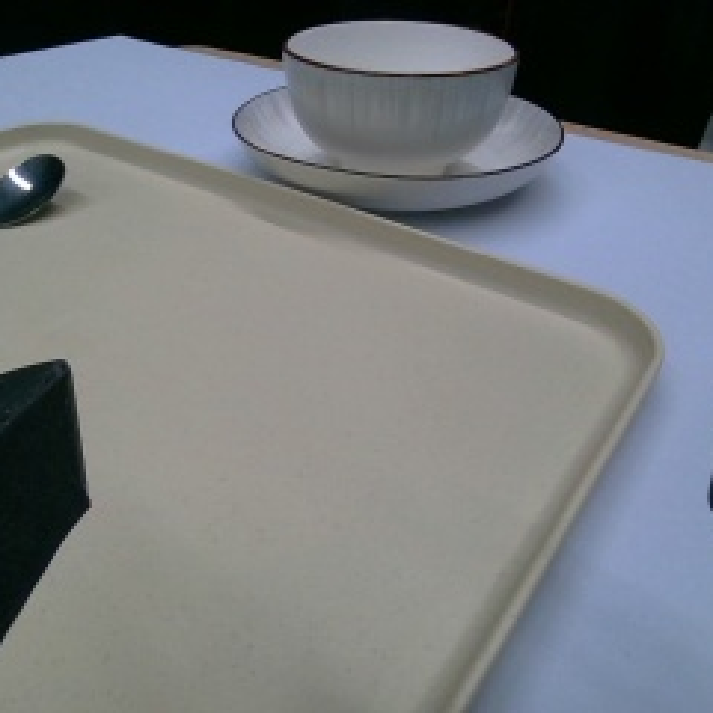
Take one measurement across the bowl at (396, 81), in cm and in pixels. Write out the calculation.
True size ≈ 10.3 cm
Edges: (289, 98), (509, 98)
Apparent size = 509 - 289 = 220 px
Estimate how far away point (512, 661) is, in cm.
14.7
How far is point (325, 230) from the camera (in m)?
0.30
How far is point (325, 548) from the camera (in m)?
0.17
